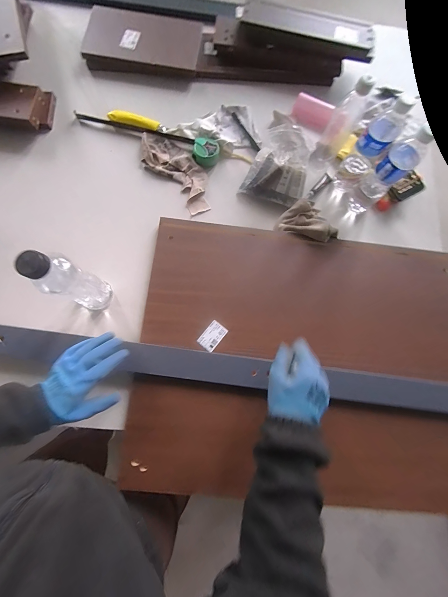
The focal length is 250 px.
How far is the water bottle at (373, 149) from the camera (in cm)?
56.5
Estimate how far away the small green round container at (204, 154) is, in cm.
63.2
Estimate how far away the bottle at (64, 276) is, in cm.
45.6
